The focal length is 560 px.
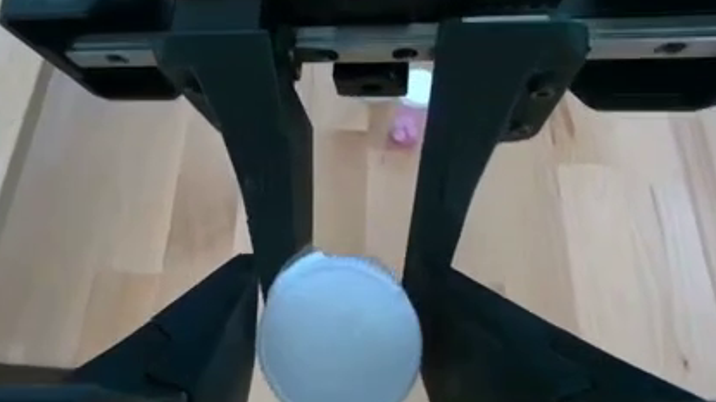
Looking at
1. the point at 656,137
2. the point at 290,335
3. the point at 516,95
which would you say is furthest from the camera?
the point at 656,137

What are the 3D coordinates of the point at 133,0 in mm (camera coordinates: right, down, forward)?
(-55, -49, 129)

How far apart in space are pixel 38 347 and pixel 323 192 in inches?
8.73

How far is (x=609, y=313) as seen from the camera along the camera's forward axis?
0.397 metres

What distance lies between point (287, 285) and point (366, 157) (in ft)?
1.131

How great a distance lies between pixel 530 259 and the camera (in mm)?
407

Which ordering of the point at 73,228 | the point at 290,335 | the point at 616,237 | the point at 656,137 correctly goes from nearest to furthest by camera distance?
the point at 290,335, the point at 73,228, the point at 616,237, the point at 656,137

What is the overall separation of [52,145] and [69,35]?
1.039 ft

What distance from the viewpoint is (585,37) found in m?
0.118

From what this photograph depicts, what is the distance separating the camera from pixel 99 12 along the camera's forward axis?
0.418 ft

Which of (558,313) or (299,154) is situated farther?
(558,313)

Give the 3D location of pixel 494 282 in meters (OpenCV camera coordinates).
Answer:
(0.091, 0.055, 0.398)

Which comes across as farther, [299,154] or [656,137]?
[656,137]

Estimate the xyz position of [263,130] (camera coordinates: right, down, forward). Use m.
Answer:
(-0.022, -0.016, 0.124)

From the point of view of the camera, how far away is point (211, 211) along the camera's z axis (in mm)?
397

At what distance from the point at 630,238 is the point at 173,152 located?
338 millimetres

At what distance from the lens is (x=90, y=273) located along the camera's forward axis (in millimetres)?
370

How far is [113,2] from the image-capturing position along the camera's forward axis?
0.416 ft

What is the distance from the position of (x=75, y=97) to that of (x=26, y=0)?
334 millimetres

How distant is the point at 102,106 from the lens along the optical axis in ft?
1.391

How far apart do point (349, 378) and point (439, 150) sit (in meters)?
0.055

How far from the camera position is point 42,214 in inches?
15.04
